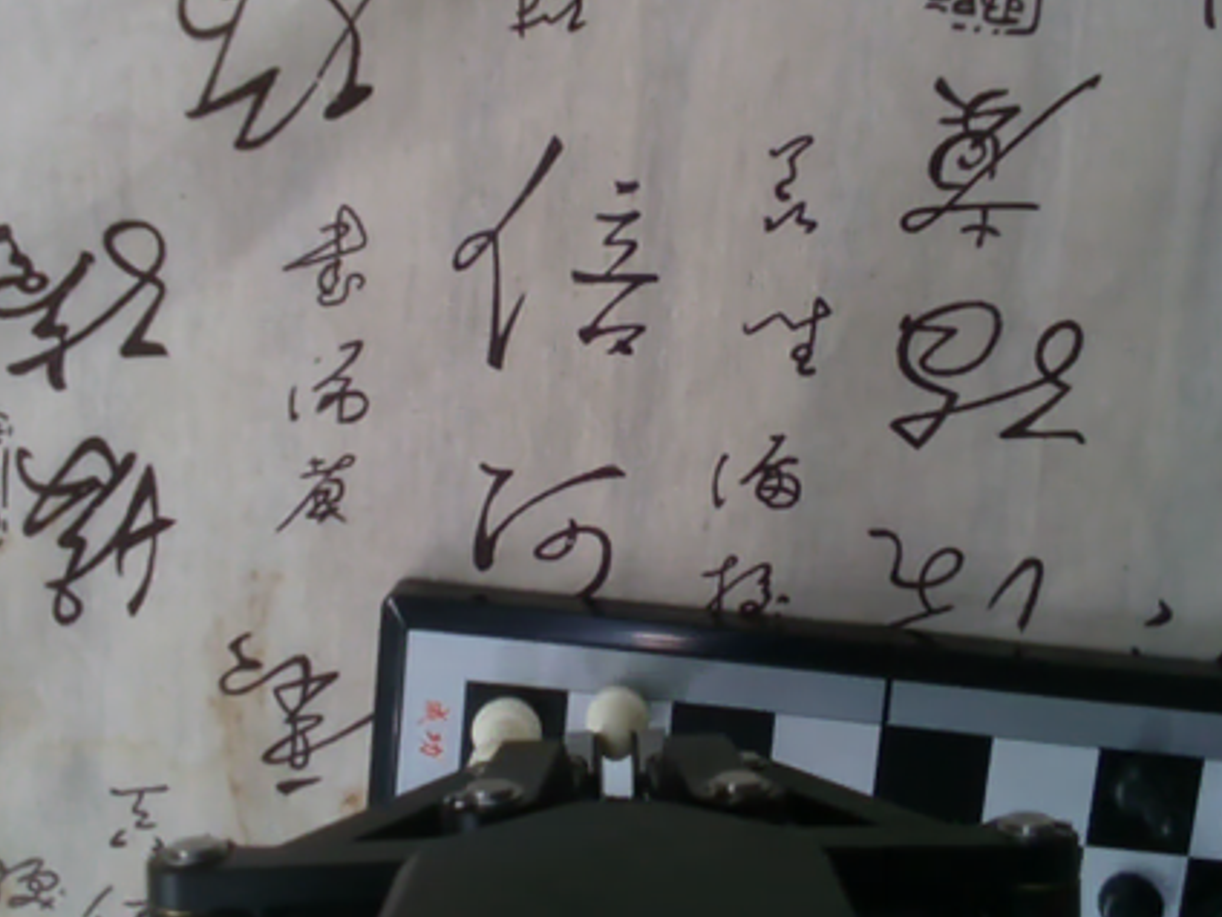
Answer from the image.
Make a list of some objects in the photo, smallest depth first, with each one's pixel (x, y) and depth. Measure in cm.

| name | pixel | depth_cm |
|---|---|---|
| white chess piece | [497, 722] | 27.7 |
| black chess piece | [1139, 794] | 27.8 |

